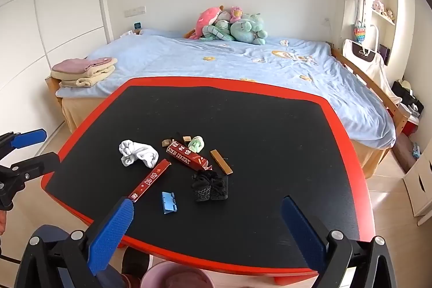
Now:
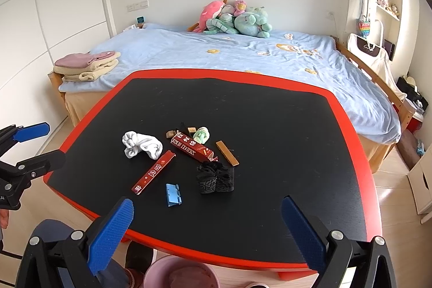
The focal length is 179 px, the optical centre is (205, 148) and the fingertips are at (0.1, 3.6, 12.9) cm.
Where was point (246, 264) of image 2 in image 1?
[242, 269]
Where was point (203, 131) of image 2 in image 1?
[198, 140]
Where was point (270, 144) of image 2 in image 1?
[263, 152]
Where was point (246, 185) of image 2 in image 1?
[240, 193]
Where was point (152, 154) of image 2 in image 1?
[148, 163]
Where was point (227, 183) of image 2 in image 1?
[221, 191]
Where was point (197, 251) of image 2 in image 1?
[193, 257]
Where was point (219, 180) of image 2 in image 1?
[214, 188]
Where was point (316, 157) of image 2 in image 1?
[309, 165]
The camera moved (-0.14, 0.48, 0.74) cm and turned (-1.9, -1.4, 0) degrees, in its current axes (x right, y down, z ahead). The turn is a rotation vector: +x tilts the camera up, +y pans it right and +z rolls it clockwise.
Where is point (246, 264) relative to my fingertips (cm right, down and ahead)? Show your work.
Match in image 1: (242, 269)
Lens distortion: too large to triangulate
Estimated depth ≈ 18.9 cm
Right of the camera ≈ 5.2 cm
Down from the camera ≈ 14.8 cm
From the fingertips = (right, down, depth) − fingertips = (5.2, 14.8, 18.9) − (0.1, 3.6, 12.9) = (5.1, 11.2, 6.0) cm
Between the fingers? no
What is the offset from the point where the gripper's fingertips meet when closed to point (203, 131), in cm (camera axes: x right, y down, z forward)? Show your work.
Match in image 1: (198, 140)
Lens distortion: small
With the camera's turn undone = (198, 140) rotated by (1.9, 1.4, 0) degrees = (202, 134)
Disparity in y = 134 − 131 = 3 px, too small to triangulate
Estimated depth ≈ 32.7 cm
Right of the camera = (x − centre x) × depth / focal length = (203 − 205) × 32.7 / 179 = -0.4 cm
Down from the camera = (y − centre y) × depth / focal length = (131 − 148) × 32.7 / 179 = -3.1 cm
From the fingertips = (right, down, depth) − fingertips = (-0.4, -3.1, 32.7) − (0.1, 3.6, 12.9) = (-0.5, -6.7, 19.8) cm
Between the fingers? no
